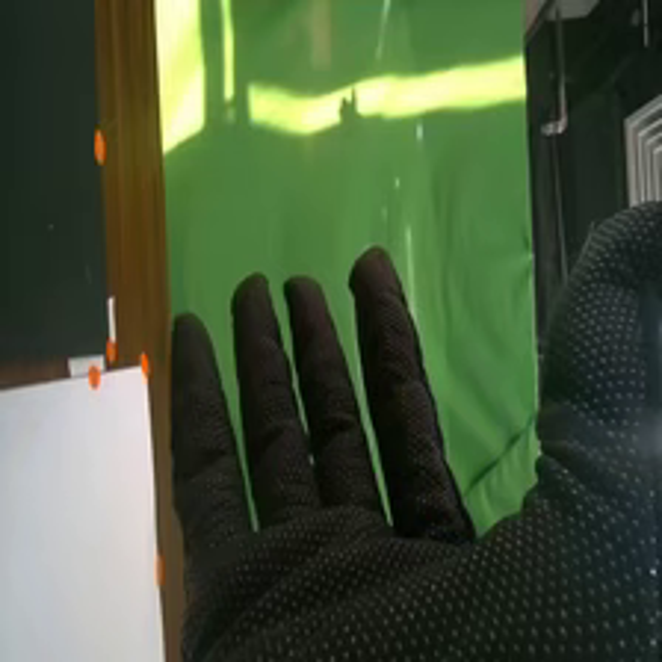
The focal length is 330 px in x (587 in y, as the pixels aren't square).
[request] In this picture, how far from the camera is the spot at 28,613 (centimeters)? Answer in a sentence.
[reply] From the viewpoint of this photo, the spot at 28,613 is 22.8 centimeters away.
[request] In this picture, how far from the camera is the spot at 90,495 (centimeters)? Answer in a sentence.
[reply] From the viewpoint of this photo, the spot at 90,495 is 28.9 centimeters away.
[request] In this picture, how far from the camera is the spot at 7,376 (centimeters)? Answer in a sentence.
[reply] From the viewpoint of this photo, the spot at 7,376 is 22.2 centimeters away.
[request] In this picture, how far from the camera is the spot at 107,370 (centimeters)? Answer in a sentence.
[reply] From the viewpoint of this photo, the spot at 107,370 is 32.1 centimeters away.
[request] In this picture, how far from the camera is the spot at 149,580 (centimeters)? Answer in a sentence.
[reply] From the viewpoint of this photo, the spot at 149,580 is 36.4 centimeters away.
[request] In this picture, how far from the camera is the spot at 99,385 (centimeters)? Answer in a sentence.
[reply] From the viewpoint of this photo, the spot at 99,385 is 30.7 centimeters away.
